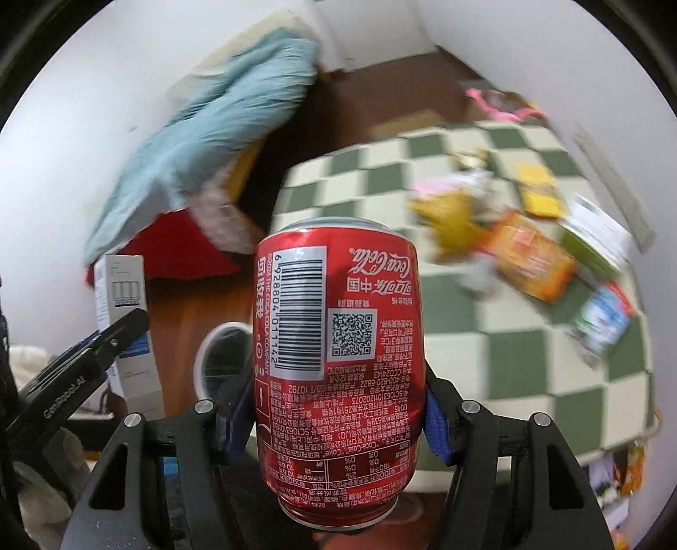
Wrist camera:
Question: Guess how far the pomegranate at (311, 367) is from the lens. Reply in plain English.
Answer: I'd need a view that shows the pomegranate, and this one doesn't.

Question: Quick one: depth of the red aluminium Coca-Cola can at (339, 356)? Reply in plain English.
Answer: Estimated at 7.4cm.

